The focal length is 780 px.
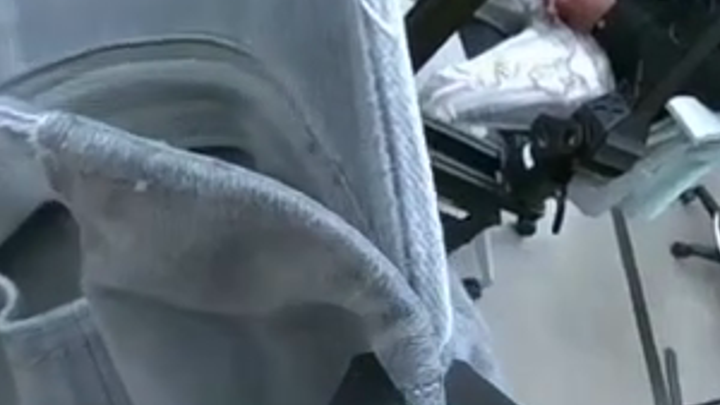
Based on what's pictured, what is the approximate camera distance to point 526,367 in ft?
6.87

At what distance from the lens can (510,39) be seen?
1.73 metres

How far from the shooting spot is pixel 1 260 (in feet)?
0.55

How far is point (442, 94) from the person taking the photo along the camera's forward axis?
1.57 meters

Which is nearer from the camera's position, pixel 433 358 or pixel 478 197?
pixel 433 358

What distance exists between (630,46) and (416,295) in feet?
5.38

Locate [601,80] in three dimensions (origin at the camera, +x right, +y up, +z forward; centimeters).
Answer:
(49.0, 24.8, 162.3)

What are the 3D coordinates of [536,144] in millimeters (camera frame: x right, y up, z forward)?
(194, 63, 875)

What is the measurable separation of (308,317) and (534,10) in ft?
5.73

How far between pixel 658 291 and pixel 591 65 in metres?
1.35

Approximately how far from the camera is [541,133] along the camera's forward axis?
86.8cm

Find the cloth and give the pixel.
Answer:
[106, 168]

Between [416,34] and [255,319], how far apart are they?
0.59 m

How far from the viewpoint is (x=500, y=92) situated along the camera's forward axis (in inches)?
62.13

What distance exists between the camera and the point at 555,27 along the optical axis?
1712 mm

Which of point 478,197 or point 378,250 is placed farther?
point 478,197

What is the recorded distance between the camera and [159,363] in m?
0.15
